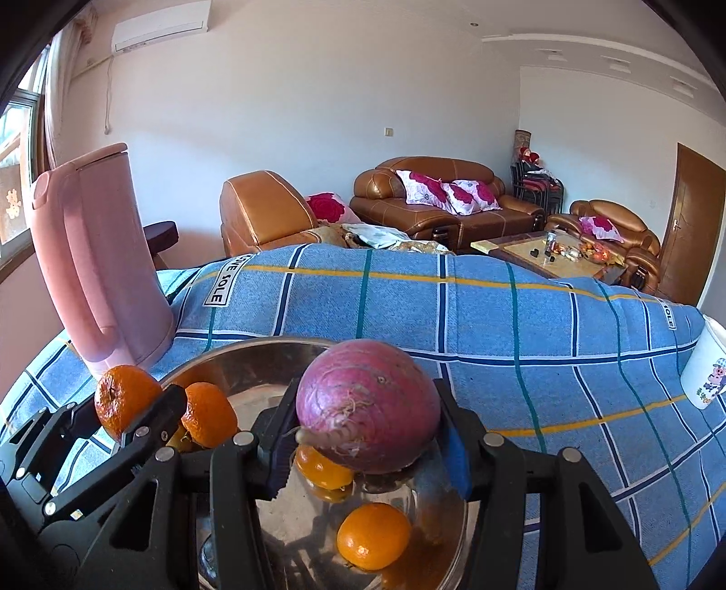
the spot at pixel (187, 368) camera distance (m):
0.184
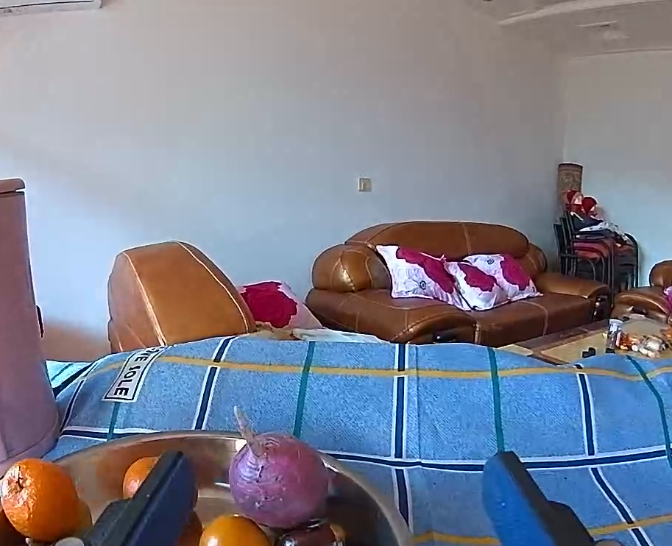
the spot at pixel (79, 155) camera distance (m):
2.021
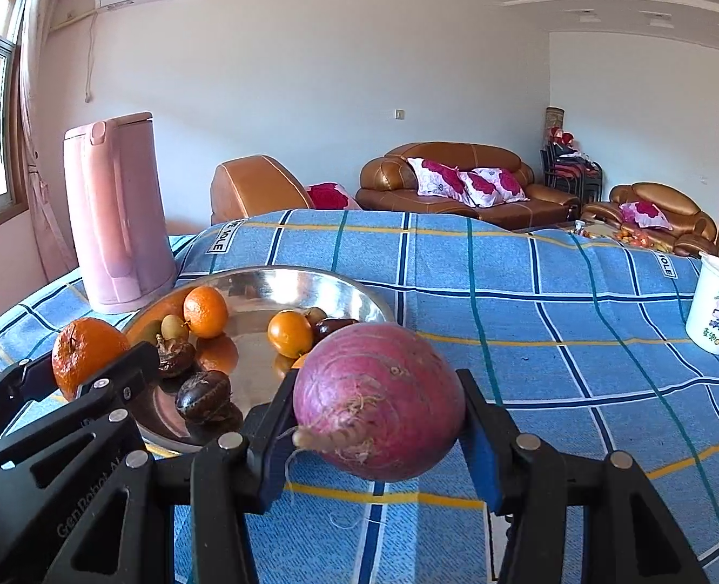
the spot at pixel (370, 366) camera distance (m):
0.084
